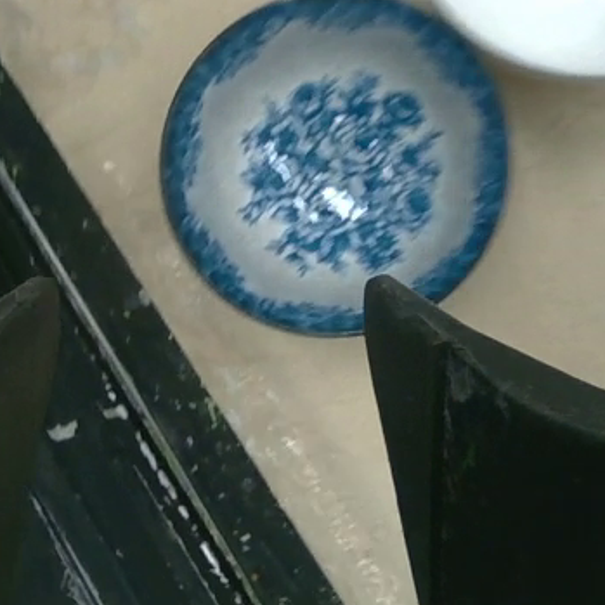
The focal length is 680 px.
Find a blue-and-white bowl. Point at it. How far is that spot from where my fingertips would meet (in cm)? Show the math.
Where the fingertips would meet: pixel (209, 289), depth: about 15.0 cm
Blue-and-white bowl: pixel (335, 143), depth: about 27.6 cm
Ahead = object depth - fingertip depth = 27.6 - 15.0 = 12.6 cm
Right of the fingertips: about 5.0 cm
Down from the fingertips: about -4.6 cm
Distance = sqrt(ahead^2 + right^2 + down^2) = sqrt(12.6^2 + 5.0^2 + (-4.6)^2) = 14.3 cm
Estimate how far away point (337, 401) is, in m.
0.284
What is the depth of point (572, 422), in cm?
6.7
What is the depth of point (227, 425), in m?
0.300
